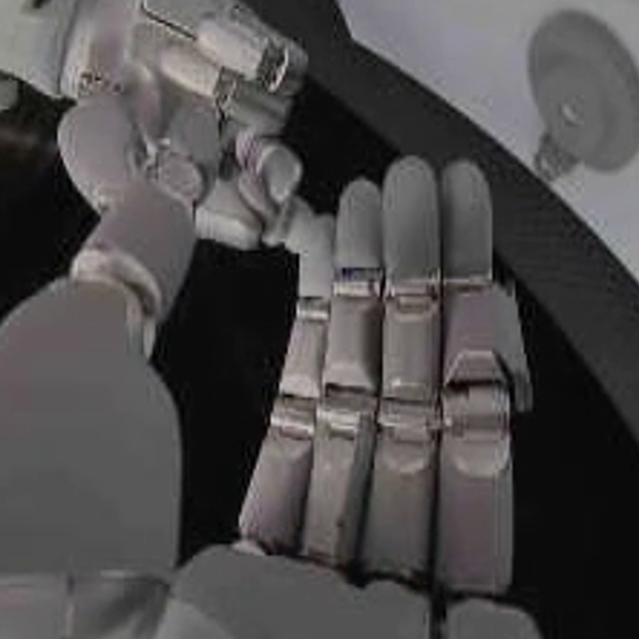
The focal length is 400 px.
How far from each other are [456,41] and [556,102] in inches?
3.55

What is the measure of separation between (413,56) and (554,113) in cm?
14.9

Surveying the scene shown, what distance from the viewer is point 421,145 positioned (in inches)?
15.22

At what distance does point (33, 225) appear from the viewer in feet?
4.613

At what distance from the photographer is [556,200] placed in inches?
9.29

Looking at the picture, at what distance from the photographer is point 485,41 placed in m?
0.198

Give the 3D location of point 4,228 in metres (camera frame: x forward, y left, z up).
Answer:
(1.323, 1.345, 0.335)

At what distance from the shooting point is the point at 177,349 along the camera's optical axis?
37.42 inches

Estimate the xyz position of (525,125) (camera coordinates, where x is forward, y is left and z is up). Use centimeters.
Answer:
(21.2, -12.5, 8.9)

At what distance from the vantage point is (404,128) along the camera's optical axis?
39.5cm

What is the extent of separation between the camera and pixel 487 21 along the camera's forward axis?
0.185 meters

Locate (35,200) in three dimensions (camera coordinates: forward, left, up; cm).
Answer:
(133.7, 117.0, 42.2)

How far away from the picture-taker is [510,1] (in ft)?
0.529

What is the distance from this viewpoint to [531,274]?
0.342 m
